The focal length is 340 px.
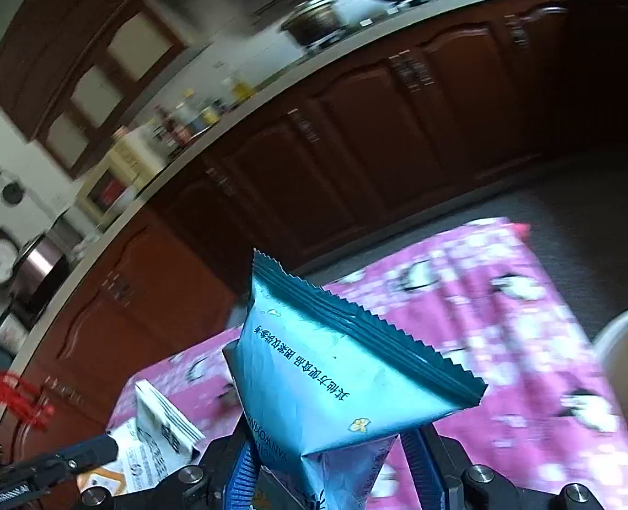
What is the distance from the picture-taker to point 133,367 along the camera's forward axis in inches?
40.77

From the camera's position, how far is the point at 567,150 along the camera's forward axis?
105.5cm

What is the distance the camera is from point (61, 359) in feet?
2.665

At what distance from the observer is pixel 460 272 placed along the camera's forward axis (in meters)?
0.345

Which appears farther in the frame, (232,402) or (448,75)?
(448,75)

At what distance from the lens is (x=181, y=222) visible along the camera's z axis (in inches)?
57.32

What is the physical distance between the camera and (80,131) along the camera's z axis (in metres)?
1.469

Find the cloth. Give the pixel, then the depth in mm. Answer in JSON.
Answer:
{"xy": [490, 318], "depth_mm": 281}

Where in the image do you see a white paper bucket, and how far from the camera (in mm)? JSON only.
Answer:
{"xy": [617, 367], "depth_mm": 269}

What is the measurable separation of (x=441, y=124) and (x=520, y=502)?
1254 millimetres

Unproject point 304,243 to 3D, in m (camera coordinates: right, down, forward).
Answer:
(-0.043, -0.052, 1.482)

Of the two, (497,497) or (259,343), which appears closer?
(497,497)

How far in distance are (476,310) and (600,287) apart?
2.580 feet

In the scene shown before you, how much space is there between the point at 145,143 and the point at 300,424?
71.50 inches

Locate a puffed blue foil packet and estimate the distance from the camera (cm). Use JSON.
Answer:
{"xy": [325, 373], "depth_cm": 8.3}

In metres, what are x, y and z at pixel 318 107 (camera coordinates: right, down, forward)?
(0.013, -0.528, 1.128)

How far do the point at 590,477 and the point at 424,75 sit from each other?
1185 millimetres

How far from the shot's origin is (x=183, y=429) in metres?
0.180

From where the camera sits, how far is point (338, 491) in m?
0.079

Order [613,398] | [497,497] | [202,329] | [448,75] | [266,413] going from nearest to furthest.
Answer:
[497,497], [266,413], [613,398], [448,75], [202,329]
